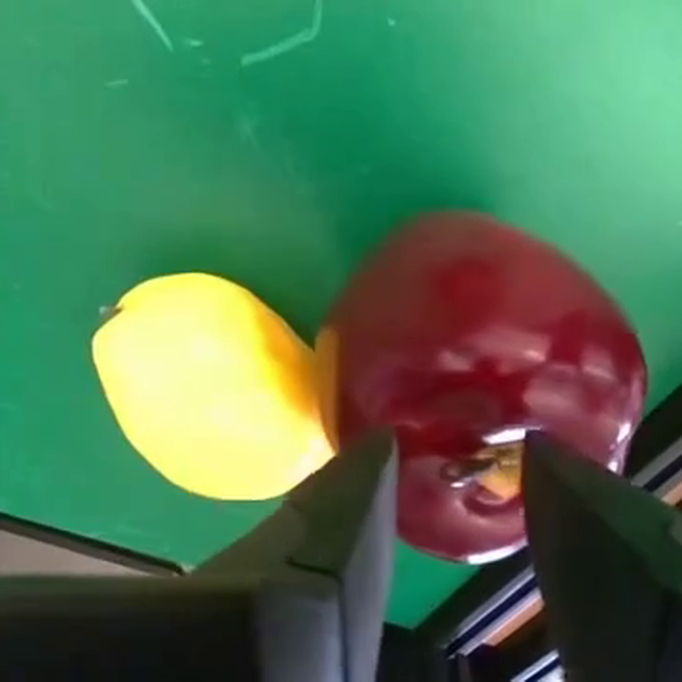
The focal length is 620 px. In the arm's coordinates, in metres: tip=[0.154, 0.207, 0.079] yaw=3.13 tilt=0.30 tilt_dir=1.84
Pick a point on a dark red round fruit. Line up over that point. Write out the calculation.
Dark red round fruit: at (484, 379)
Where the gripper would land: (464, 442)
Error right in the image ≈ 0.004 m
Error up in the image ≈ 0.008 m
Image right, in the arm's axes = (cos(yaw), sin(yaw)) = (cos(3.13), sin(3.13)) = (-1.000, 0.012)
Image up, in the arm's axes = (-sin(yaw), cos(yaw)) = (-0.012, -1.000)
Move = error right · image right + error up · image up = 0.004 · (-1.000, 0.012) + 0.008 · (-0.012, -1.000) = (-0.004, -0.008) m
Goal = tip + move = (0.154, 0.207) + (-0.004, -0.008) = (0.150, 0.199) m
Distance to move = √((-0.004)² + (-0.008)²) = 0.009 m
Lined up before the move (within 0.02 m)? 0.009 < 0.02, so yes
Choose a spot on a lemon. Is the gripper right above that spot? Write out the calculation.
Lemon: at (207, 387)
Where the gripper would land: (464, 442)
Error right in the image ≈ -0.055 m
Error up in the image ≈ -0.017 m (measured in the arm's xy plane; from this camera angle, the point appears above the landing spot)
Image right, in the arm's axes = (cos(yaw), sin(yaw)) = (cos(3.13), sin(3.13)) = (-1.000, 0.012)
Image up, in the arm's axes = (-sin(yaw), cos(yaw)) = (-0.012, -1.000)
Move = error right · image right + error up · image up = -0.055 · (-1.000, 0.012) + (-0.017) · (-0.012, -1.000) = (0.055, 0.016) m
Goal = tip + move = (0.154, 0.207) + (0.055, 0.016) = (0.209, 0.223) m
Distance to move = √(0.055² + 0.016²) = 0.057 m
Lined up (within 0.02 m)? 0.057 ≥ 0.02, so no
